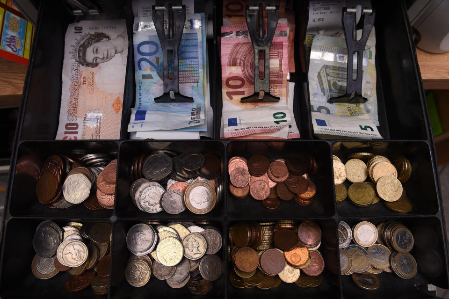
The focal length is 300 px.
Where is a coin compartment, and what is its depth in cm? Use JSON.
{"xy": [28, 183], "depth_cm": 26.7}
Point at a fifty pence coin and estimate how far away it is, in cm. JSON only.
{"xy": [140, 238], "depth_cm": 26.5}
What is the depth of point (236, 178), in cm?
27.6
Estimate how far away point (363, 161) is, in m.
0.292
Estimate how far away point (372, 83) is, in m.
0.308
